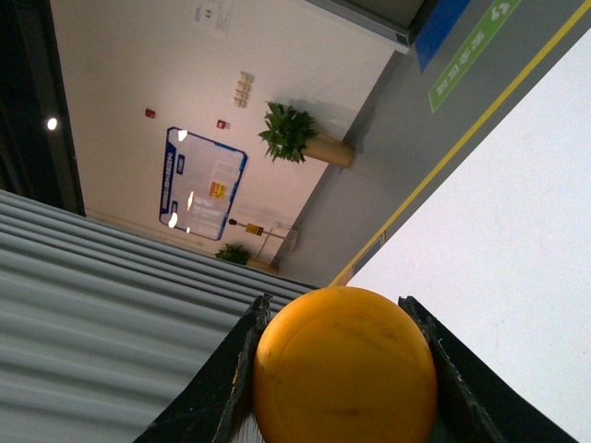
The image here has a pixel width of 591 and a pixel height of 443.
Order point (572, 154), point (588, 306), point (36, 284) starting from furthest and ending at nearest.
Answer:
point (36, 284), point (572, 154), point (588, 306)

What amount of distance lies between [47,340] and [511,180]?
1.325m

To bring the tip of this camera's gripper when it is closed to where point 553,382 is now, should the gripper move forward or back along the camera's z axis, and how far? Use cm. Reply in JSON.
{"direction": "forward", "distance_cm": 22.1}

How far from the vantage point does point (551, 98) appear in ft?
1.408

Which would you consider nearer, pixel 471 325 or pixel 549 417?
pixel 549 417

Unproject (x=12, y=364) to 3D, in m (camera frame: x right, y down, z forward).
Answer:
(-0.874, 0.427, 1.123)

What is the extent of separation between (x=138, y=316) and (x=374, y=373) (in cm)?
125.3

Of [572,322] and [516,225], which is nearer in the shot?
[572,322]

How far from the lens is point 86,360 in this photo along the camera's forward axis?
1.157 metres

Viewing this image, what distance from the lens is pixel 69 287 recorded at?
3.920ft

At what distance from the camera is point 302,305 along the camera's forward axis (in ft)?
0.255

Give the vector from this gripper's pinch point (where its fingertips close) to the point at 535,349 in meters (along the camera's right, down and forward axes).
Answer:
(0.221, 0.096, 0.248)

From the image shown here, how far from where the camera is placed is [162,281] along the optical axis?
4.175ft

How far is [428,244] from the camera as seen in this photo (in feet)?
1.948

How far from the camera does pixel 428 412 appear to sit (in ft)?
0.235

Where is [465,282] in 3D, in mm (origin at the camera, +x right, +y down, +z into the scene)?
(221, 74, 476)

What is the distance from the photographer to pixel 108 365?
1.165 metres

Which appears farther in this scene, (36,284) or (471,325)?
(36,284)

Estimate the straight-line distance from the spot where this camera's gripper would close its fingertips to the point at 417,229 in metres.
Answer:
0.580

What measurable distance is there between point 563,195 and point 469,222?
14.3cm

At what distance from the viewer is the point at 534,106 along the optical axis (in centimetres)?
45.2

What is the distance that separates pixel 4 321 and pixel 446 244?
4.201 ft

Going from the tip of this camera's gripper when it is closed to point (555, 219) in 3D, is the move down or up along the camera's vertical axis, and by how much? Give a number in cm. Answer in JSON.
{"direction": "up", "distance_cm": 2.9}

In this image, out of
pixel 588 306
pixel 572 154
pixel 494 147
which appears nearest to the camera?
pixel 588 306

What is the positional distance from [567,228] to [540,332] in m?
0.105

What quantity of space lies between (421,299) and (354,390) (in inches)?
20.89

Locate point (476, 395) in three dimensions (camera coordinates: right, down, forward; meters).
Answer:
(0.032, 0.031, 0.066)
